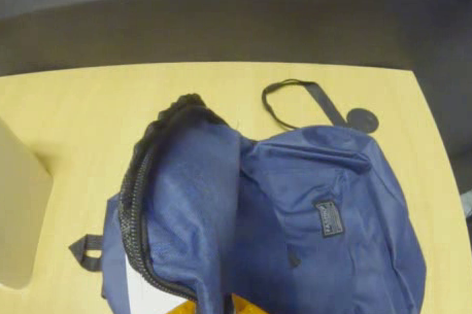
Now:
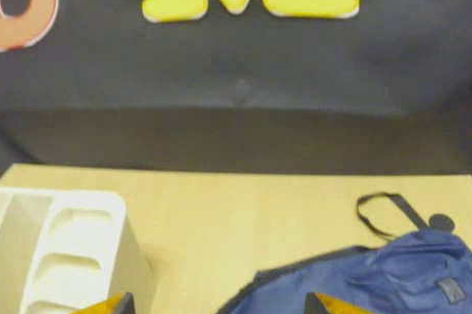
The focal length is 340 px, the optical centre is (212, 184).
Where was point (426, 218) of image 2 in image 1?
[343, 112]
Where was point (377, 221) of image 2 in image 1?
[283, 112]
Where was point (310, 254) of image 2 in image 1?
hidden
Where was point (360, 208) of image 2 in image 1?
[267, 96]
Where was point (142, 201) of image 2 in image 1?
[50, 100]
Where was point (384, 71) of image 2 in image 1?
out of view
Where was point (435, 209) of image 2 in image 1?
[357, 103]
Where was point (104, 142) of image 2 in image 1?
[17, 49]
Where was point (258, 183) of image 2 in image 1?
[163, 73]
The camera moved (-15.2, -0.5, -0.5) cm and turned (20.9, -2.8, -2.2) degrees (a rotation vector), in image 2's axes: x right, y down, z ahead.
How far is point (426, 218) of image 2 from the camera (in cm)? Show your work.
Same point in image 1: (343, 112)
Lens distortion: too large to triangulate
Estimated depth ~ 55.1 cm
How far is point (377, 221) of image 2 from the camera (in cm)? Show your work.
Same point in image 1: (283, 112)
Lens distortion: too large to triangulate
Estimated depth ~ 56.3 cm
